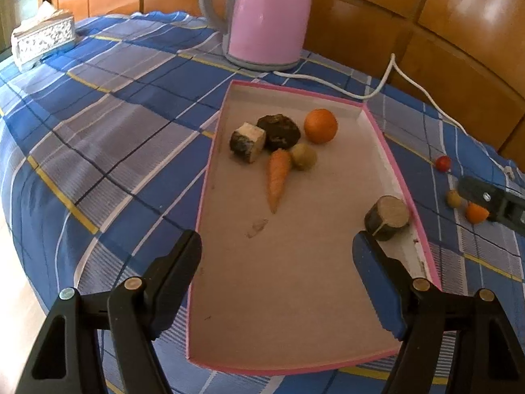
In the photo, compared with the pink-rimmed box seen at 279,301, is the carrot down or up?

Up

In terms of the image's left and right, which way does the carrot go to reach the blue checked cloth seen at 95,142?

Left

To bring the pink kettle over to the small orange seen at 321,126, does the robot need to move it down or up in the image?

Down

Answer right or left: where is the blue checked cloth seen at 95,142 relative to the small orange seen at 321,126 in the photo?

Left

